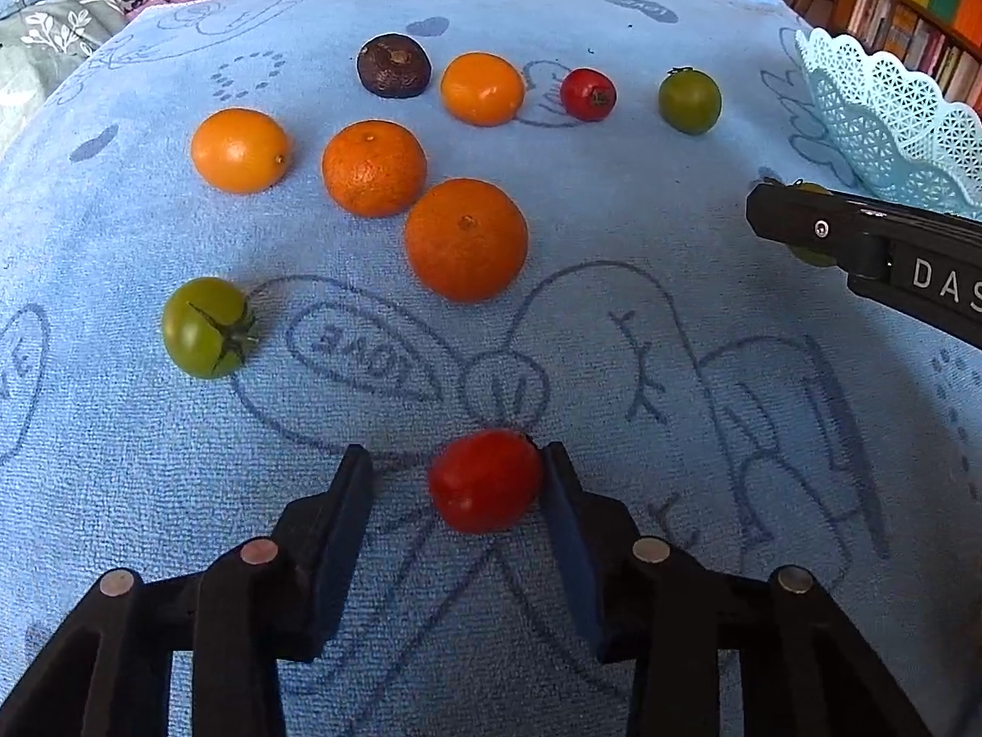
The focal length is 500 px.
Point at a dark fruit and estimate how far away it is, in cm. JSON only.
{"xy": [395, 68], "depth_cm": 23.1}
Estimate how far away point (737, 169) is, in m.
0.22
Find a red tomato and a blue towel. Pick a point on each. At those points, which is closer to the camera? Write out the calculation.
Red tomato: pixel (484, 480), depth ≈ 10.8 cm
Blue towel: pixel (766, 418), depth ≈ 13.9 cm
Comparison: 10.8 < 13.9
Closer to the camera: red tomato
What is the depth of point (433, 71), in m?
0.26
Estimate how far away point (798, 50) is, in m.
0.21
